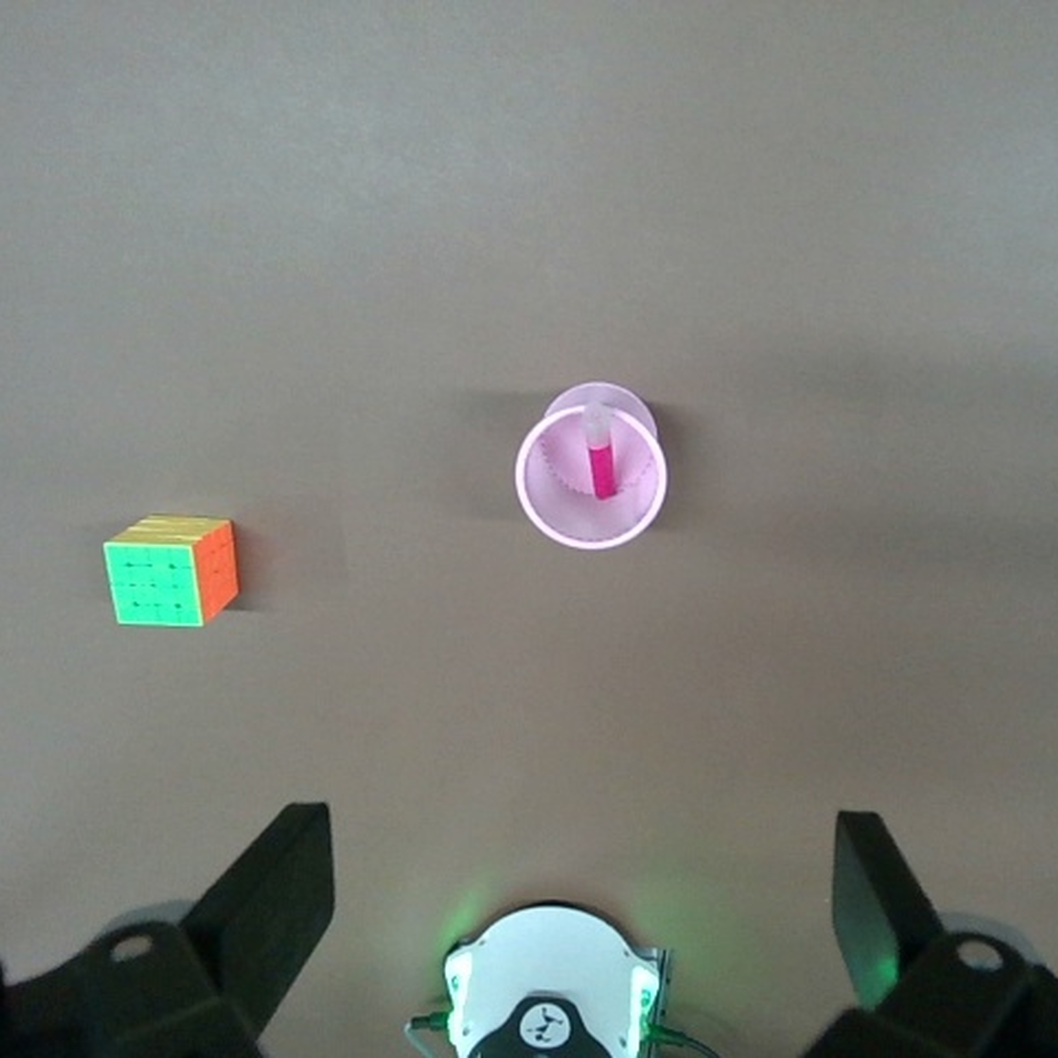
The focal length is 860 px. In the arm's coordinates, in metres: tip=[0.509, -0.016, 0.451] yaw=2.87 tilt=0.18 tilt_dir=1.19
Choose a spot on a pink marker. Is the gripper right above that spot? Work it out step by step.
Pink marker: pixel (594, 419)
Spot straight below the gripper: (633, 458)
Error right in the picture ≈ -0.020 m
Error up in the picture ≈ 0.040 m
Picture right, in the arm's axes = (cos(yaw), sin(yaw)) = (cos(2.87), sin(2.87)) = (-0.963, 0.268)
Picture up, in the arm's axes = (-sin(yaw), cos(yaw)) = (-0.268, -0.963)
Move = error right × picture right + error up × picture up = -0.020 × (-0.963, 0.268) + 0.040 × (-0.268, -0.963) = (0.009, -0.044) m
Goal = tip + move = (0.509, -0.016) + (0.009, -0.044) = (0.518, -0.060) m
Length of the move = √(0.009² + (-0.044)²) = 0.045 m
Lined up (within 0.02 m)? 0.045 ≥ 0.02, so no
